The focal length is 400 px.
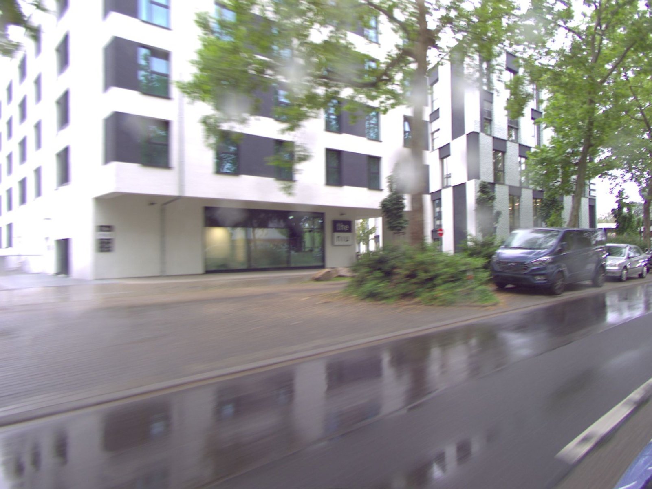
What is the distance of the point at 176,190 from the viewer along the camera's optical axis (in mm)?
18458

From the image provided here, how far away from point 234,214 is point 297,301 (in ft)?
46.0

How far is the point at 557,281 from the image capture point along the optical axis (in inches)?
453

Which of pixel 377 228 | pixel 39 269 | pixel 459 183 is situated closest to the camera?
pixel 39 269

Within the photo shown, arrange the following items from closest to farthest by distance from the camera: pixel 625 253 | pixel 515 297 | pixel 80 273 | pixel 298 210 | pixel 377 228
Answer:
1. pixel 515 297
2. pixel 625 253
3. pixel 80 273
4. pixel 298 210
5. pixel 377 228

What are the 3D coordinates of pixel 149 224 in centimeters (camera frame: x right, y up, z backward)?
(-881, 98, -2059)

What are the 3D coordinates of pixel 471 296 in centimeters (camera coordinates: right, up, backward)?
(353, -122, -970)

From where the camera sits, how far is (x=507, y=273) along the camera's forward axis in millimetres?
11933

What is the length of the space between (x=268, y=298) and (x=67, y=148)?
62.1 feet

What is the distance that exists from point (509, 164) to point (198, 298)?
30975 mm

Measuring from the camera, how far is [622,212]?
39180 mm

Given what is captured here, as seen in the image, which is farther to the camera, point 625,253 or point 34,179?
point 34,179

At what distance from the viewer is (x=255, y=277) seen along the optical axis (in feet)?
64.5

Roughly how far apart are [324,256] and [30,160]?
22.4 m

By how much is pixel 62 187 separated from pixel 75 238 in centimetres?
382

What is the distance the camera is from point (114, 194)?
18.6 metres

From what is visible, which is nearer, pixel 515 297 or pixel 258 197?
pixel 515 297

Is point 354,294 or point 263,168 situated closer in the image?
point 354,294

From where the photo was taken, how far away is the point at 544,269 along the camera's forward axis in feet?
37.2

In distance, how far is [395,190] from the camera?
22.7 metres

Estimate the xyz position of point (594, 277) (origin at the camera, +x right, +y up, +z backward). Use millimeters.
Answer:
(8865, -1042, -13072)

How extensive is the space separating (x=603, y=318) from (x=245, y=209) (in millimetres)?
18962

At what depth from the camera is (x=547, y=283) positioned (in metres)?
11.4
